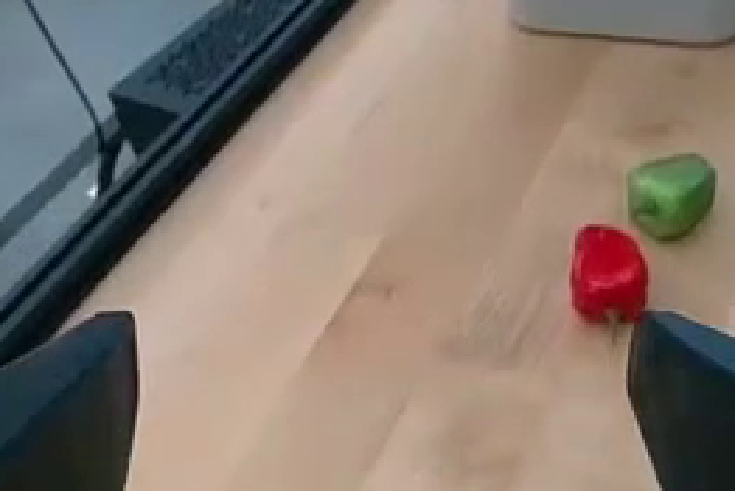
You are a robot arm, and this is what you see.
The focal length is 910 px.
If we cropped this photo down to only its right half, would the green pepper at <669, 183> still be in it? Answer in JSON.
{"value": "yes"}
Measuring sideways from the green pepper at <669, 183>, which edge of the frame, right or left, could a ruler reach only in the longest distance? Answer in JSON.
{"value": "left"}
